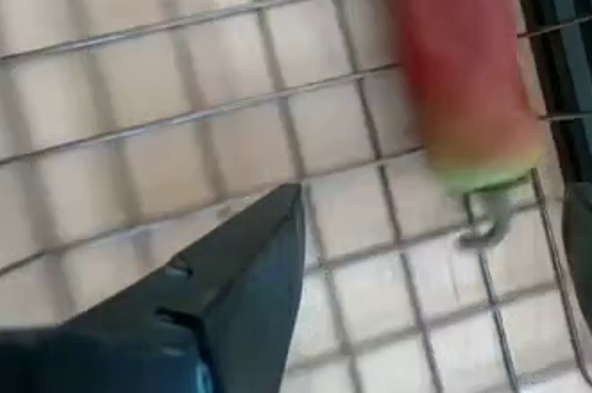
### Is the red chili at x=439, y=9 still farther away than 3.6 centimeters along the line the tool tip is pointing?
Yes

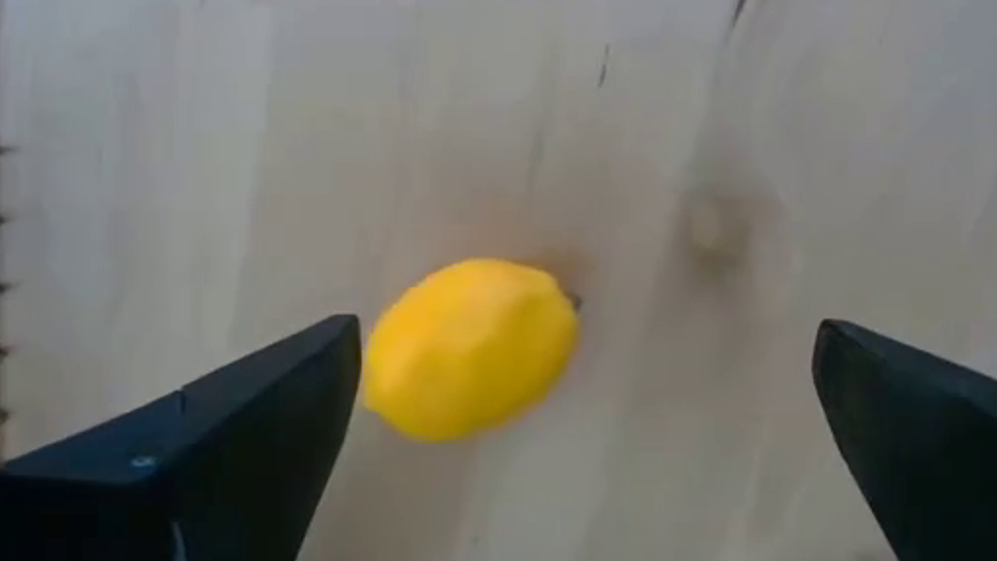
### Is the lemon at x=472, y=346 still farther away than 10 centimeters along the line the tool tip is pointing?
No

